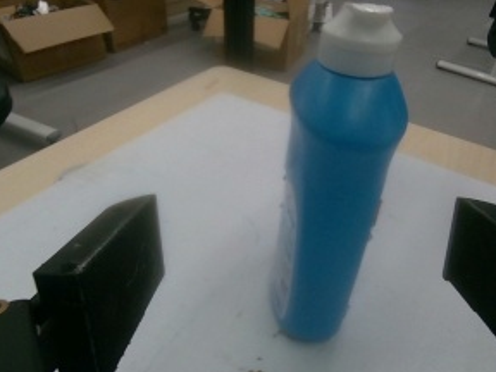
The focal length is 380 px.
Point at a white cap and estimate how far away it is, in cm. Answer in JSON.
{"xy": [362, 37], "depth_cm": 14.2}
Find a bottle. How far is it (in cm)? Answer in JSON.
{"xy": [347, 97], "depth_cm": 15.0}
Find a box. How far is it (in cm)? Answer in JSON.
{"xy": [37, 45], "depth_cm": 187.5}
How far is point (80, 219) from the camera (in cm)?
32.5
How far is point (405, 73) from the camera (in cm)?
250.7
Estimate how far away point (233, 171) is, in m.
0.39
